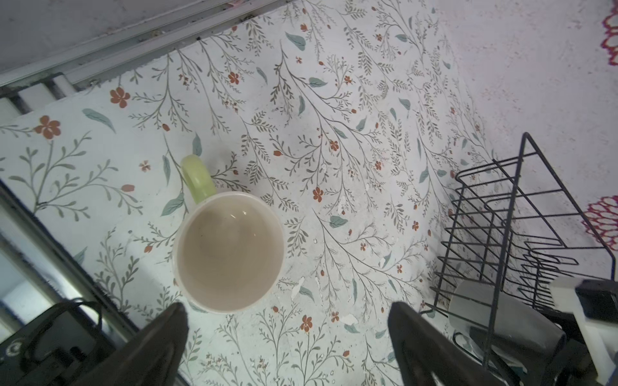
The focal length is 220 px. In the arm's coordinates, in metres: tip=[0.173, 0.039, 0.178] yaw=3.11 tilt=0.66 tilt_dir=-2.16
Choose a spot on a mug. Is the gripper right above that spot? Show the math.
Mug: at (228, 251)
Going straight down, the gripper lands at: (232, 249)
Error right in the picture ≈ -0.004 m
Error up in the picture ≈ -0.002 m
Picture right, in the arm's axes = (cos(yaw), sin(yaw)) = (cos(3.11), sin(3.11)) = (-1.000, 0.032)
Picture up, in the arm's axes = (-sin(yaw), cos(yaw)) = (-0.032, -1.000)
Move = error right · picture right + error up · picture up = -0.004 · (-1.000, 0.032) + (-0.002) · (-0.032, -1.000) = (0.004, 0.002) m
Goal = tip + move = (0.173, 0.039) + (0.004, 0.002) = (0.177, 0.041) m
Distance to move = √(0.004² + 0.002²) = 0.004 m
Lined up (within 0.02 m)? 0.004 < 0.02, so yes
